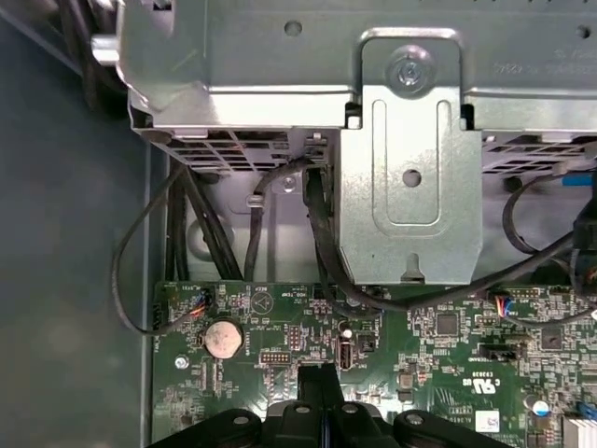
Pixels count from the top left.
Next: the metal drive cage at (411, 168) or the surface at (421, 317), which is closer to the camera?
The metal drive cage at (411, 168).
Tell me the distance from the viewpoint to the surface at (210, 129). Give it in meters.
0.133 m.
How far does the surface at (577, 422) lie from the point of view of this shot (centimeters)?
19.6 cm.
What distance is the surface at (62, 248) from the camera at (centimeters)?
13.0 cm.
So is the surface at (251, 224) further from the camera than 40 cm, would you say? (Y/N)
N.
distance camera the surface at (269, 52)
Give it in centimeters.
12.7 cm.
